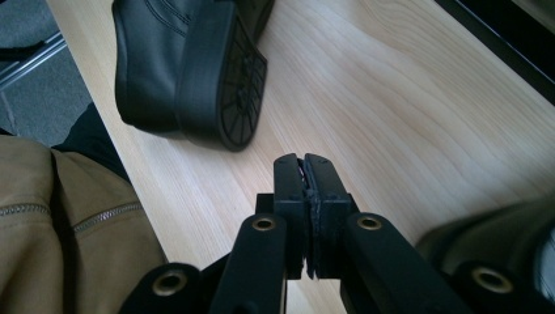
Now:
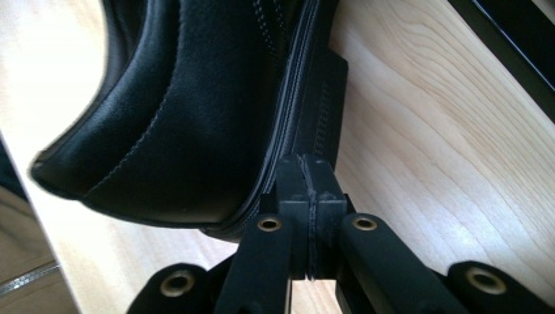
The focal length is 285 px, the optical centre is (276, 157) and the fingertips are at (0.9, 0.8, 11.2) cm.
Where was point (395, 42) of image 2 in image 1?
[375, 17]
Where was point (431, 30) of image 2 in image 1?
[403, 6]
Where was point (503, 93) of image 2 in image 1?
[475, 55]
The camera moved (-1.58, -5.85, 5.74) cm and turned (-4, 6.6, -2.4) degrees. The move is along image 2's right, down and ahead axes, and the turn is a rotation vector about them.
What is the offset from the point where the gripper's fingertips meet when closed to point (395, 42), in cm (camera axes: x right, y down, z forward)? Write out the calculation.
Match in image 1: (375, 17)
Lens distortion: small
Without the rotation = (375, 17) rotated by (4, -6.6, 2.4) degrees = (348, 0)
Disparity in x = 348 - 395 = -47 px
Pixels from centre = 348 - 276 = 72 px
Depth = (focal length * move right - pixels from centre * move ahead) / disparity = (285 * (-1.58) - 72 * 5.74) / (-47) = (-450.3 - 413.28) / (-47) = -863.58 / (-47) = 18.4 cm
Right of the camera = (x - centre x) * depth / focal length = (395 - 276) * 18.4 / 285 = 7.7 cm
Down from the camera = (y - centre y) * depth / focal length = (42 - 157) * 18.4 / 285 = -7.4 cm
From the fingertips = (right, down, depth) - fingertips = (7.7, -7.4, 18.4) - (0.9, 0.8, 11.2) = (6.8, -8.2, 7.2) cm
Would the fingertips close on that exact spot? no
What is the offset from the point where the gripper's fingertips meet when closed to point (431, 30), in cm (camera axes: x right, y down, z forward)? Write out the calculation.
Match in image 1: (403, 6)
Lens distortion: small
Without the rotation = (403, 6) rotated by (4, -6.6, 2.4) degrees = (376, -8)
Disparity in x = 376 - 431 = -55 px
Pixels from centre = 376 - 276 = 100 px
Depth = (focal length * move right - pixels from centre * move ahead) / disparity = (285 * (-1.58) - 100 * 5.74) / (-55) = (-450.3 - 574) / (-55) = -1024.3 / (-55) = 18.6 cm
Right of the camera: about 10.3 cm
Down from the camera: about -8.3 cm
From the fingertips = (right, down, depth) - fingertips = (10.3, -8.3, 18.6) - (0.9, 0.8, 11.2) = (9.4, -9.1, 7.4) cm
Would the fingertips close on that exact spot? no
